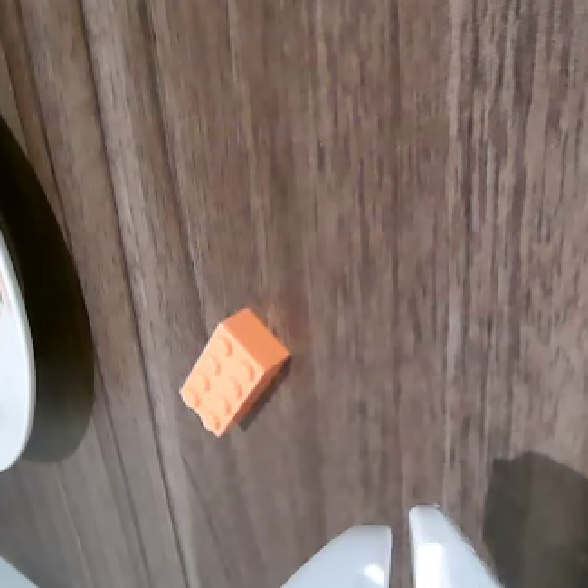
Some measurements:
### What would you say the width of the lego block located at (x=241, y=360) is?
Maybe 2 cm.

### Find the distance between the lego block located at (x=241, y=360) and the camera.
16 cm from the camera.

